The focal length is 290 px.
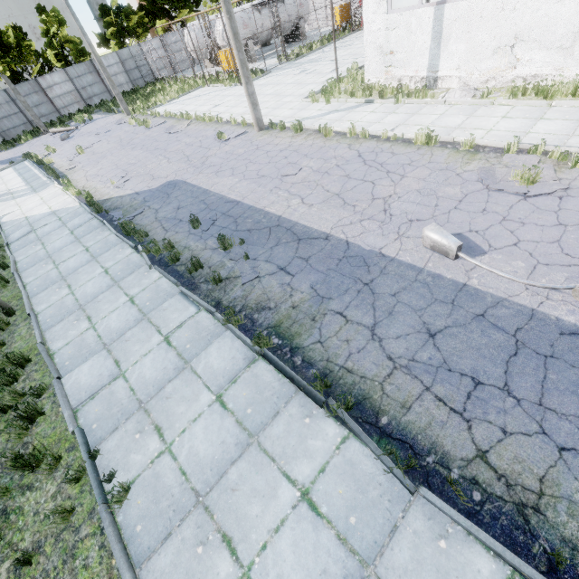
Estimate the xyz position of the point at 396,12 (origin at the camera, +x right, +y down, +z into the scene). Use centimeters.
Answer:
(444, -1148, 1198)

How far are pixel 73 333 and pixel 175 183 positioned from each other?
7.36 metres

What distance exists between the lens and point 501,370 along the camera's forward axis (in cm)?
421

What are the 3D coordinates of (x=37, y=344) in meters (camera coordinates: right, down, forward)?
(-5.80, 1.26, 6.67)

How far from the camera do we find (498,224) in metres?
6.21

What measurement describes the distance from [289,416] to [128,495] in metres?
2.56

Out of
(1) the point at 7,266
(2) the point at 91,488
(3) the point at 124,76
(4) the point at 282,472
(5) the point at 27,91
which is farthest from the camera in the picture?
(3) the point at 124,76

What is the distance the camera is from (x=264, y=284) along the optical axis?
21.5ft

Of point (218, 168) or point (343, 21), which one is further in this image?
point (343, 21)

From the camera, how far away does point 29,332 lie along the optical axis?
7.27m

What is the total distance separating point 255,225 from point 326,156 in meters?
4.26

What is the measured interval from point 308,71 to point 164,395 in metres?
23.5

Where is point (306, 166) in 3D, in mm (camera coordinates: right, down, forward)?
(593, -4376, 10258)

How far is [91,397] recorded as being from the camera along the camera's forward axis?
18.0 feet

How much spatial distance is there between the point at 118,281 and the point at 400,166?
29.0 feet

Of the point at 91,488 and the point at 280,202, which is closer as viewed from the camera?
the point at 91,488

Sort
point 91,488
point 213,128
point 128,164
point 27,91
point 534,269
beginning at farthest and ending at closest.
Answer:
point 27,91, point 213,128, point 128,164, point 534,269, point 91,488

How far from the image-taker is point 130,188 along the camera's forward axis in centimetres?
1258

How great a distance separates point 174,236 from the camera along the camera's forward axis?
893 cm

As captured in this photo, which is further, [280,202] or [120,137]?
[120,137]

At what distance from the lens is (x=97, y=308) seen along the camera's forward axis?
288 inches

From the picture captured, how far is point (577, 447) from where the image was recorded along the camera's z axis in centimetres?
344

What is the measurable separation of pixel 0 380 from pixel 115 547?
470 centimetres
